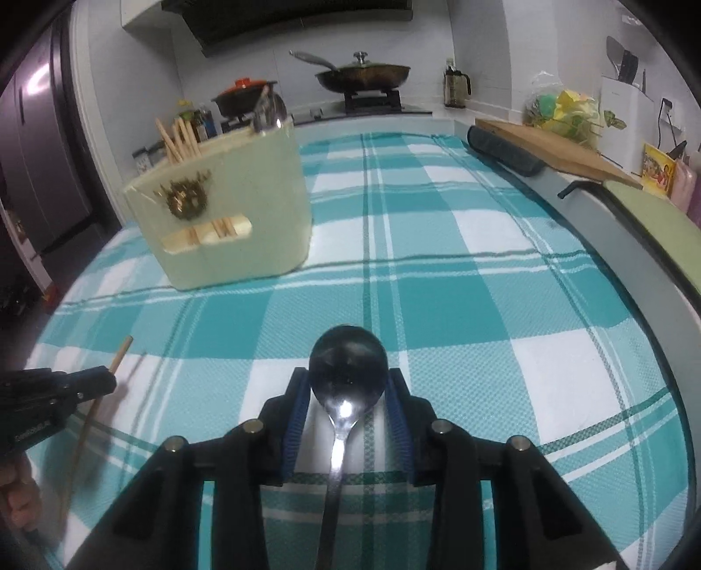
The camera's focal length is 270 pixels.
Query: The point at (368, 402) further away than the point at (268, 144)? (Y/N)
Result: N
